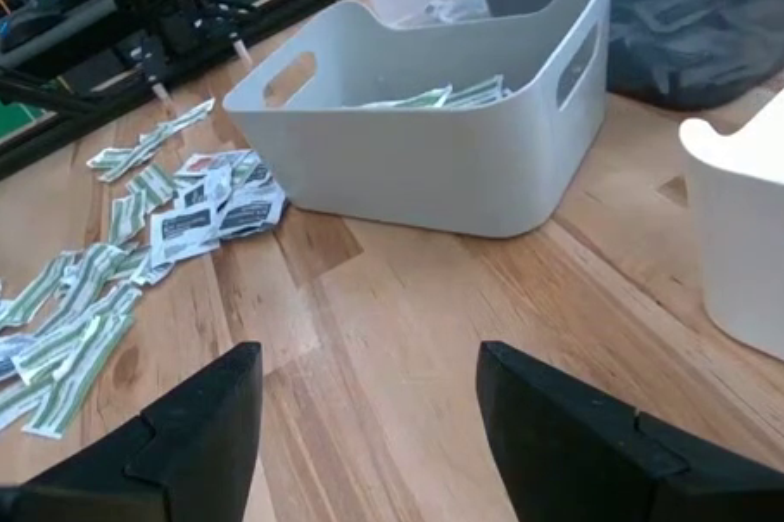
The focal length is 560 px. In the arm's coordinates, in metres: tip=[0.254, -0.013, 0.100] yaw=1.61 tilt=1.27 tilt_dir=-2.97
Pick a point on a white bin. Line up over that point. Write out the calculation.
White bin: at (458, 170)
Where the gripper would land: below the image
Error right in the image ≈ 0.029 m
Error up in the image ≈ 0.156 m
Image right, in the arm's axes = (cos(yaw), sin(yaw)) = (cos(1.61), sin(1.61)) = (-0.039, 0.999)
Image up, in the arm's axes = (-sin(yaw), cos(yaw)) = (-0.999, -0.039)
Move = error right × image right + error up × image up = 0.029 × (-0.039, 0.999) + 0.156 × (-0.999, -0.039) = (-0.157, 0.023) m
New position = tip + move = (0.254, -0.013) + (-0.157, 0.023) = (0.097, 0.010) m
Distance to move = √((-0.157)² + 0.023²) = 0.159 m
Lined up before the move (within 0.02 m)? 0.159 ≥ 0.02, so no
